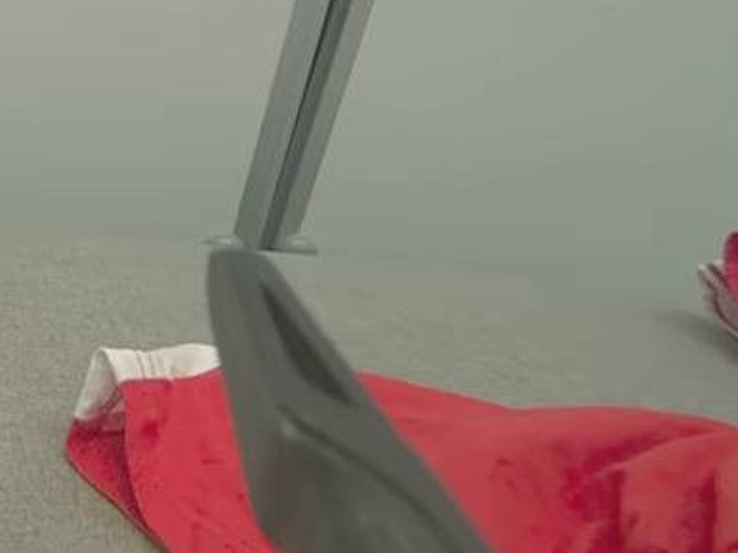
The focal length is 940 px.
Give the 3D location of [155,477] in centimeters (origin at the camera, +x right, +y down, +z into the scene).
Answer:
(-6.4, 6.3, 28.8)

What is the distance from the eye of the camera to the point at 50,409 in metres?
0.32

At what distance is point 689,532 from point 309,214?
61.1cm

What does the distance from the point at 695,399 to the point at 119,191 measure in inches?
18.25

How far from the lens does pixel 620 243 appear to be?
3.334ft

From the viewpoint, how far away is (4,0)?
0.66 meters

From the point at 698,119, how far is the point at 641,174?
2.62 inches

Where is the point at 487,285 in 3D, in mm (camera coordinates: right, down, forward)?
(59, 4, 558)

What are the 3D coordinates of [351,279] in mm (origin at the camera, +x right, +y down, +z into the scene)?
(-10, 2, 510)

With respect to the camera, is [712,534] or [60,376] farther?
[60,376]

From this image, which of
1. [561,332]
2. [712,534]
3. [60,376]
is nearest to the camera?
[712,534]

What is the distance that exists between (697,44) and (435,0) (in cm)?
24.6

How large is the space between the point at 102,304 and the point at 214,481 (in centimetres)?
13.3

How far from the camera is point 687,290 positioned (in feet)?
3.52

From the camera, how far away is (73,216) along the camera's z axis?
0.77 metres

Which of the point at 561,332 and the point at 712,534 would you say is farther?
the point at 561,332

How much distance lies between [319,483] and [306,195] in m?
0.79

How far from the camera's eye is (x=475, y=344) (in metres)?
0.47

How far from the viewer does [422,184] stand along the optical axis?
2.963 ft

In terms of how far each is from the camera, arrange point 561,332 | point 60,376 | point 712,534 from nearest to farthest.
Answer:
point 712,534, point 60,376, point 561,332

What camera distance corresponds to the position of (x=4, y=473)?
28.3 centimetres

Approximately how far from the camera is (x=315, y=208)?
0.88m
